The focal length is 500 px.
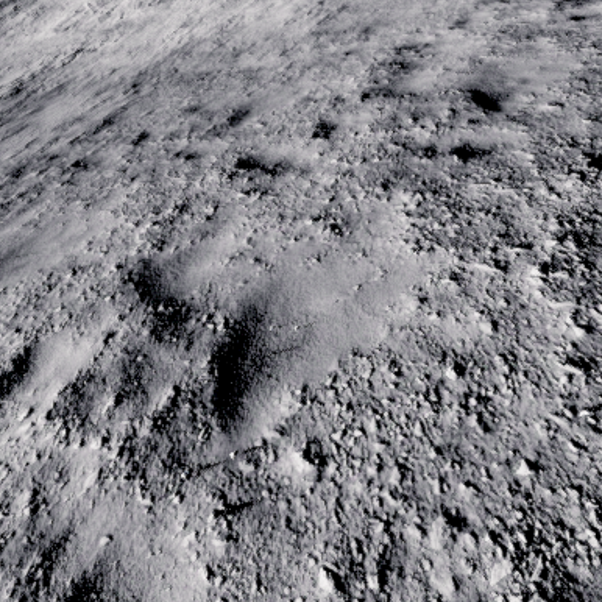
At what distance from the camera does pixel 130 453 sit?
2973mm

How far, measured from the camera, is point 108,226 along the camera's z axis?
5.98 m

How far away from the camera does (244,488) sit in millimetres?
2484

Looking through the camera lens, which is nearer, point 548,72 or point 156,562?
point 156,562

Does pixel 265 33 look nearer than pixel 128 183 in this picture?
No

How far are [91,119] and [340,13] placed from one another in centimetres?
653

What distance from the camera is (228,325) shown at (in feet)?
11.8

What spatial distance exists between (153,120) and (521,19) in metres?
6.73

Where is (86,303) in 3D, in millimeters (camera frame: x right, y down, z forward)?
(-1809, -2, 4637)

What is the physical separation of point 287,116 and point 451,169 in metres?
3.63

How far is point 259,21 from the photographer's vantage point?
15.4m

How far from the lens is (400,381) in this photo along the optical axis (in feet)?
8.54

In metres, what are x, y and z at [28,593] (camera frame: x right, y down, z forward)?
(-1.18, 1.29, 2.53)

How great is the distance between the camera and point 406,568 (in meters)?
1.91

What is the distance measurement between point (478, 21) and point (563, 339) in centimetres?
760

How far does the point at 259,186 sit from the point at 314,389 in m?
3.15

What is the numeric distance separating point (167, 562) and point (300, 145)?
4.73 meters

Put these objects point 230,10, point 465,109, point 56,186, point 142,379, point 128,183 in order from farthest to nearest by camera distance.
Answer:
point 230,10 > point 56,186 > point 128,183 > point 465,109 > point 142,379

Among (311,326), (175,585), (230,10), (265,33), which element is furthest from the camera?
(230,10)

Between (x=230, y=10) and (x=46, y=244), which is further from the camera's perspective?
(x=230, y=10)

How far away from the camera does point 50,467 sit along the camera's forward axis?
3142mm

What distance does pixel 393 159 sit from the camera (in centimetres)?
474

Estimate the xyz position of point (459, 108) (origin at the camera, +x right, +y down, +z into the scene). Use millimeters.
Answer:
(1756, -2139, 5198)
